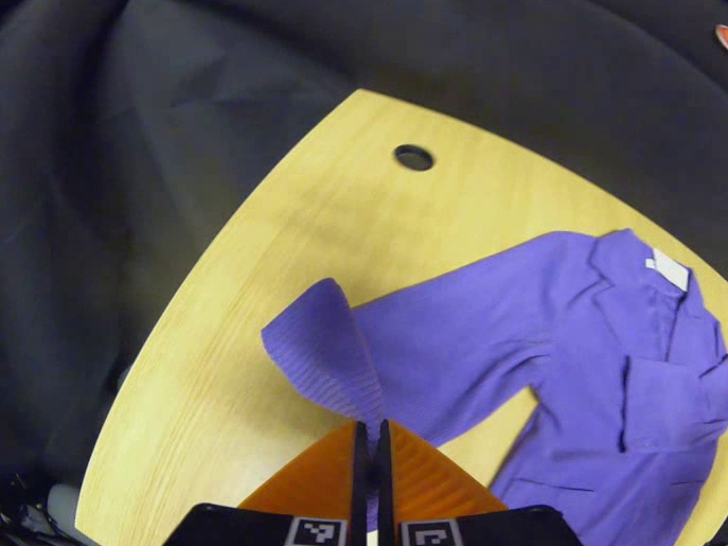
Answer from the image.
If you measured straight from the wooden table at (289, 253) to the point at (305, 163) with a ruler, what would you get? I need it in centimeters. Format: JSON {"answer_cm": 14.6}
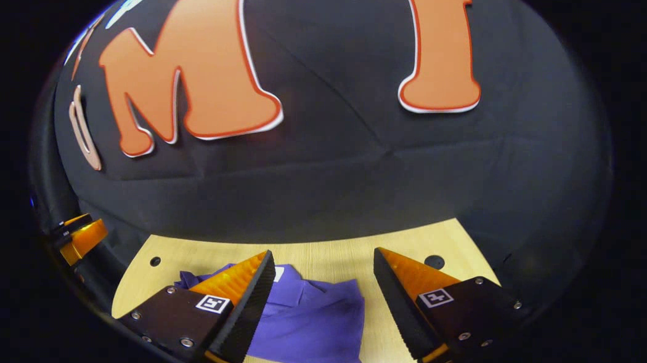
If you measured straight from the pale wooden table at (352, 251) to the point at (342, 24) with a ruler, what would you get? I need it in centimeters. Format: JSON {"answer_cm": 53.8}
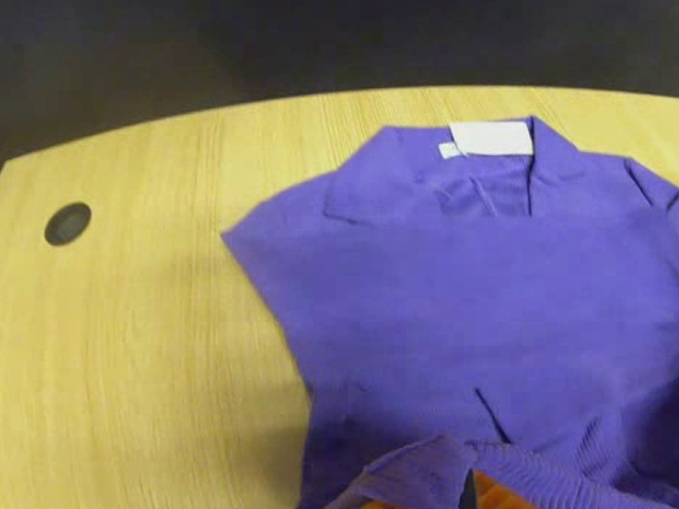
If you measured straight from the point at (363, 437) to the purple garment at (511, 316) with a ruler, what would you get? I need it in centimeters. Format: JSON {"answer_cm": 15.7}
